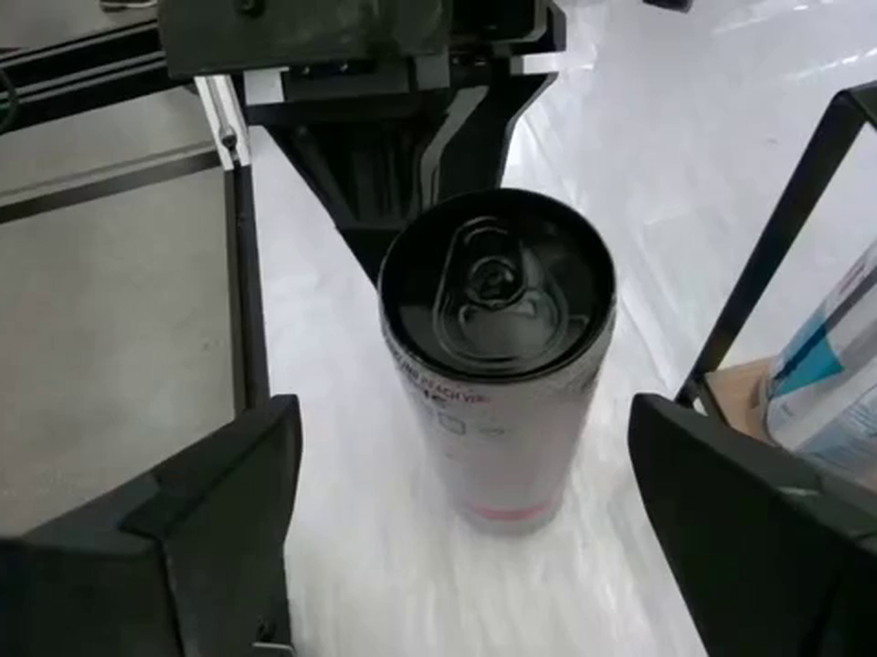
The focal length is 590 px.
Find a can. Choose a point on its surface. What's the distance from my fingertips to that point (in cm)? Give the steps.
Where the fingertips would meet: at (470, 429), depth ≈ 10.9 cm
Can: at (496, 289), depth ≈ 13.8 cm
Forward = object depth - fingertip depth = 13.8 - 10.9 = 2.9 cm
Right of the fingertips ≈ 0.9 cm
Down from the fingertips ≈ -2.8 cm
Total distance = sqrt(forward^2 + right^2 + down^2) = sqrt(2.9^2 + 0.9^2 + (-2.8)^2) = 4.1 cm
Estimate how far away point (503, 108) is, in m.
0.22
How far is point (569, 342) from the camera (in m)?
0.13
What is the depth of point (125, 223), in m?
1.48
